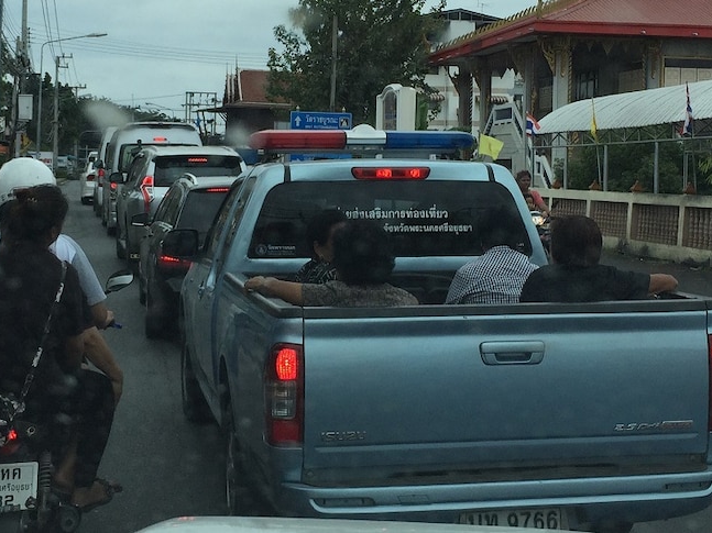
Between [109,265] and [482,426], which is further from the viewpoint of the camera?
[109,265]

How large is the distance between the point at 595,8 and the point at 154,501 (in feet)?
119

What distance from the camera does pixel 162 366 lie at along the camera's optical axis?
10.4 meters

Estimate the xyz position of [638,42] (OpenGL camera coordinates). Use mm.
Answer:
(9716, 7715, -40537)

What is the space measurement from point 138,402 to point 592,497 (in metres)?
5.14

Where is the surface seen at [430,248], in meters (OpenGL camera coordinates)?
(0.42, 0.10, -6.54)

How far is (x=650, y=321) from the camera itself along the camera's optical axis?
176 inches

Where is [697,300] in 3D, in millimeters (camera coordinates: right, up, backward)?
(1338, -134, -4632)

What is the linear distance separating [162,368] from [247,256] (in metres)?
4.23

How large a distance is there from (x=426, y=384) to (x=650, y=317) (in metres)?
0.92

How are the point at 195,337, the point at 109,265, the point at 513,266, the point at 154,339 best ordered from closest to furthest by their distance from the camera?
1. the point at 513,266
2. the point at 195,337
3. the point at 154,339
4. the point at 109,265

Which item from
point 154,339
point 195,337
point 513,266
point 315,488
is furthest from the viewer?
point 154,339

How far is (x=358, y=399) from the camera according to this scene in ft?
13.8

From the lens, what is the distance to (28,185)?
15.6 feet

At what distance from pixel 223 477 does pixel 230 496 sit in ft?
4.17

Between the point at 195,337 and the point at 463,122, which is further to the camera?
the point at 463,122

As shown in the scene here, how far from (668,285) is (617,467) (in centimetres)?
137

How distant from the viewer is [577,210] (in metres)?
28.4

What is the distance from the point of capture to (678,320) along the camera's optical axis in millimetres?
4489

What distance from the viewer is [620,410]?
14.5 ft

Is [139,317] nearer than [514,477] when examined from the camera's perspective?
No

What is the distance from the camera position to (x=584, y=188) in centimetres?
2946

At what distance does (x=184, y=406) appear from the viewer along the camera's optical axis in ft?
27.0
